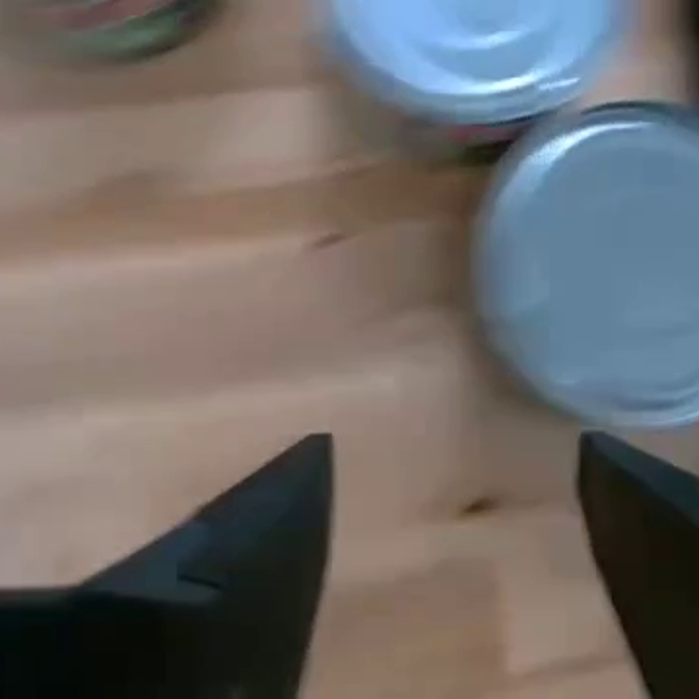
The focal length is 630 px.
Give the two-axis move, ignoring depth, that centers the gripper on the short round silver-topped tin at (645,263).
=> 5.1 cm to the right / 2.0 cm up.
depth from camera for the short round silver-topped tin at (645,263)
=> 16.2 cm.
